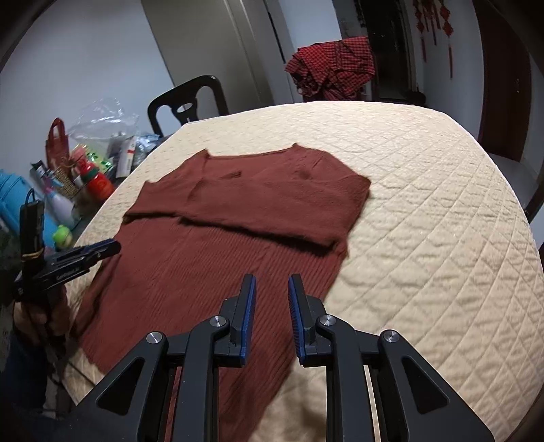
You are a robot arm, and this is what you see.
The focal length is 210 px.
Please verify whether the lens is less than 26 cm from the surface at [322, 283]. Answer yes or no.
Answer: Yes.
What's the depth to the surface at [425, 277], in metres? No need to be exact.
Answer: 0.14 m.
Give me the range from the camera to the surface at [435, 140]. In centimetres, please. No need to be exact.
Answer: 26 cm.
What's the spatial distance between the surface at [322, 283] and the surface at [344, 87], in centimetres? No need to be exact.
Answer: 104 cm.
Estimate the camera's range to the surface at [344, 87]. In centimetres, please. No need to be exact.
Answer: 81 cm.
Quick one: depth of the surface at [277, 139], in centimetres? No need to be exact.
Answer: 37 cm.
